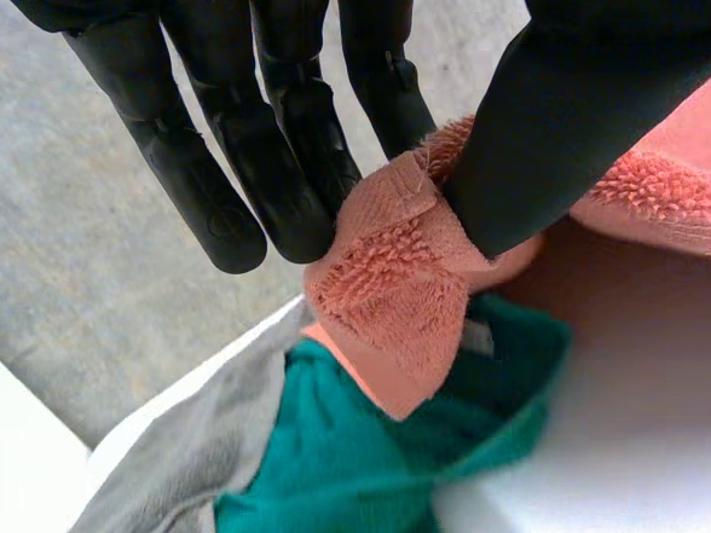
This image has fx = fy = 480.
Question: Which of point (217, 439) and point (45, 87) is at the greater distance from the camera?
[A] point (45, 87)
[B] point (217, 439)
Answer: A

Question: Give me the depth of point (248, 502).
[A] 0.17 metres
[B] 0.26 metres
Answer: B

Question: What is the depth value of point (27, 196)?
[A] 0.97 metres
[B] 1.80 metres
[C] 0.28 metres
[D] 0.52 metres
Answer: D

